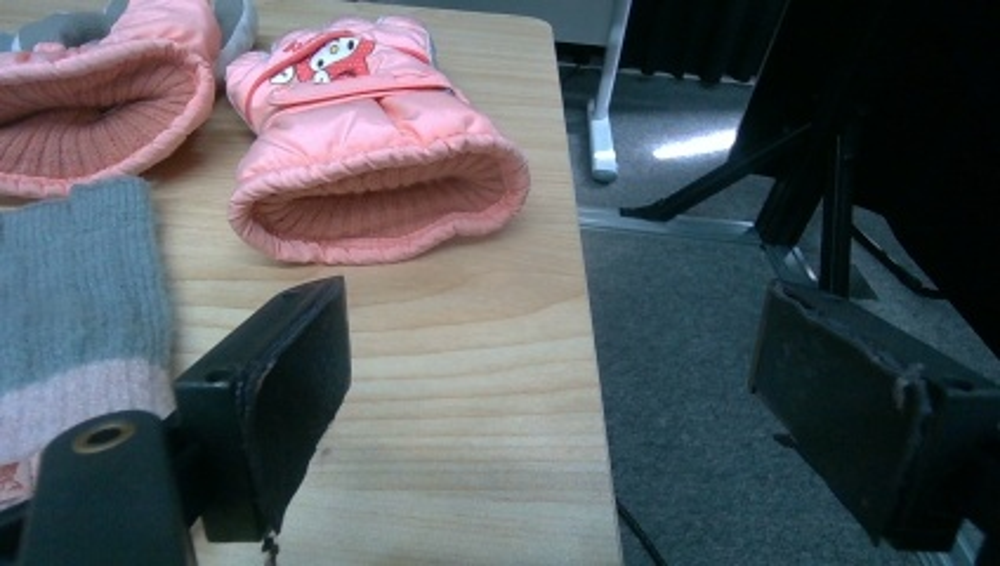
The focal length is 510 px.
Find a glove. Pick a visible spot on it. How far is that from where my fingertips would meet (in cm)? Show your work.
Where the fingertips would meet: pixel (539, 312), depth: about 11.2 cm
Glove: pixel (380, 170), depth: about 16.3 cm
Forward = object depth - fingertip depth = 16.3 - 11.2 = 5.1 cm
Right of the fingertips: about -4.6 cm
Down from the fingertips: about -4.2 cm
Straight-line distance = sqrt(forward^2 + right^2 + down^2) = sqrt(5.1^2 + (-4.6)^2 + (-4.2)^2) = 8.1 cm
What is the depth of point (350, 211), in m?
0.183
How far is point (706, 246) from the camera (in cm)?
121.5
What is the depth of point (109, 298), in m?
0.152
